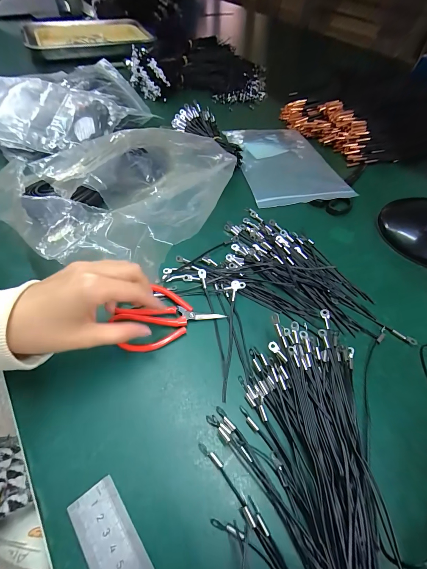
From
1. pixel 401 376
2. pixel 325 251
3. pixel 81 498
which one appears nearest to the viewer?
pixel 81 498

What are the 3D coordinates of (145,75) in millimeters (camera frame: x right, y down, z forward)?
(-149, -462, 616)

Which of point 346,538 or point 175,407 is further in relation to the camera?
point 175,407

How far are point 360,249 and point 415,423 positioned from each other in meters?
0.21

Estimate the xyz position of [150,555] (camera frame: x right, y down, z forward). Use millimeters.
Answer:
(-42, 181, 186)

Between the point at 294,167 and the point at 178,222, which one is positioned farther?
the point at 294,167

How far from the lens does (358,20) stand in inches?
53.70

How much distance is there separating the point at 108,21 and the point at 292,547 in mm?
1281

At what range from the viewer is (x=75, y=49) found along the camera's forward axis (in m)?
0.74

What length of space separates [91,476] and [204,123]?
1.682 feet

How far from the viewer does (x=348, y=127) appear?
490mm

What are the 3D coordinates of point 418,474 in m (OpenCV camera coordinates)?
(0.162, 0.150, 0.220)

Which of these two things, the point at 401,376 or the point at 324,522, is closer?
the point at 324,522

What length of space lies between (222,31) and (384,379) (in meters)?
1.69

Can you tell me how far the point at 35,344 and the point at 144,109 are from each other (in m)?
0.51

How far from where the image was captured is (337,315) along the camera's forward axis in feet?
0.99

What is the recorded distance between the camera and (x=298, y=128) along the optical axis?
551 mm

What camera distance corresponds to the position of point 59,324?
0.20 m

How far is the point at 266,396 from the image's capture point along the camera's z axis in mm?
246

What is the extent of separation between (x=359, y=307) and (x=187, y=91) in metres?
0.66

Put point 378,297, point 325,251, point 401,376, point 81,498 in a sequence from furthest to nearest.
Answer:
point 325,251 → point 378,297 → point 401,376 → point 81,498

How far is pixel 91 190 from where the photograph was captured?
0.28 m

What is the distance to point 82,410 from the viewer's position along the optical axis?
0.24m
